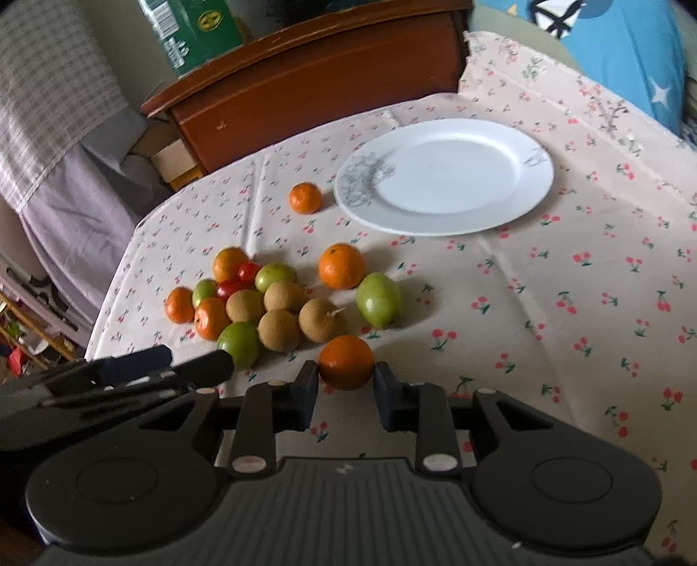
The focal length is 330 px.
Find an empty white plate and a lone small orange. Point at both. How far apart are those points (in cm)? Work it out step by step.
Empty white plate: pixel (444, 173), depth ≈ 27.3 cm
Lone small orange: pixel (304, 198), depth ≈ 28.6 cm
Gap across the image ≈ 12.9 cm
Depth gap = 28.6 − 27.3 = 1.3 cm
Straight-line distance = √(gap across the image² + depth gap²) = √(12.9² + 1.3²) = 13.0 cm
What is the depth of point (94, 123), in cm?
43.5
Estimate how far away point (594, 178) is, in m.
0.212
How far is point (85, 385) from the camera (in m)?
0.143
